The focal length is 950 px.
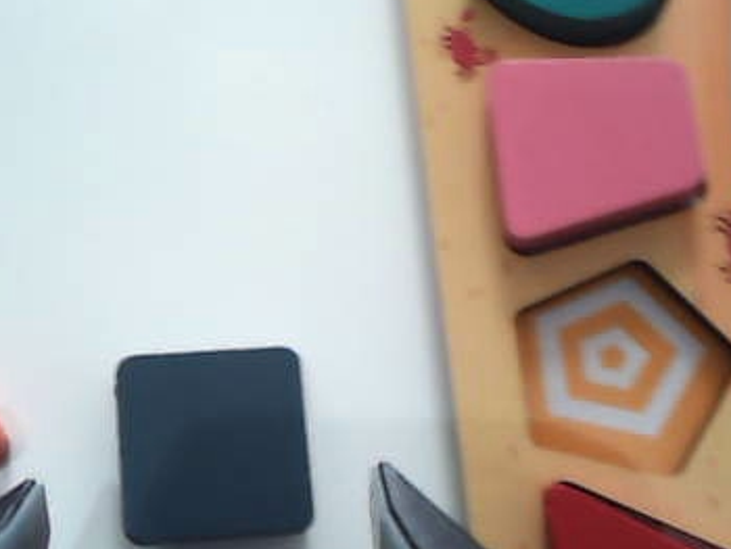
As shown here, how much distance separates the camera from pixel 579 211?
0.591ft

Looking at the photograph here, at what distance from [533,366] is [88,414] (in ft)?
0.282

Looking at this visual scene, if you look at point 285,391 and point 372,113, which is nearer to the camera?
point 285,391

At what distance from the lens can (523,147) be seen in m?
0.185

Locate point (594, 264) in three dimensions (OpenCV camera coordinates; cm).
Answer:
(4.3, -0.2, 18.5)

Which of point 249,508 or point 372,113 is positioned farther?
point 372,113

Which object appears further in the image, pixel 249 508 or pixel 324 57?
pixel 324 57

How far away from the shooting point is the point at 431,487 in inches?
7.31

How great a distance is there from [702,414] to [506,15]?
8.6cm

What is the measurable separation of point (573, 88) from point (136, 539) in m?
0.115

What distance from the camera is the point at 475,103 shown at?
0.197 metres

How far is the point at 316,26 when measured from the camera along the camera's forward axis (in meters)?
0.207

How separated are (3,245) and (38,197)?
0.012 m

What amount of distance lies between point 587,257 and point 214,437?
7.9cm

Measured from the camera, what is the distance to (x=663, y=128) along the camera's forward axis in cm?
18.3

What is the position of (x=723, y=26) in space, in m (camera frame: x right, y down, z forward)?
(0.067, -0.047, 0.192)

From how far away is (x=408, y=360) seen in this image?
19.1 centimetres

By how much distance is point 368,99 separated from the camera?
204 millimetres

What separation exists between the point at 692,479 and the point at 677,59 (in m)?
0.079

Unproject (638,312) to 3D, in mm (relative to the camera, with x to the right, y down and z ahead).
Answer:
(51, 7, 184)

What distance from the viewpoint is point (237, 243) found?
19.3 cm
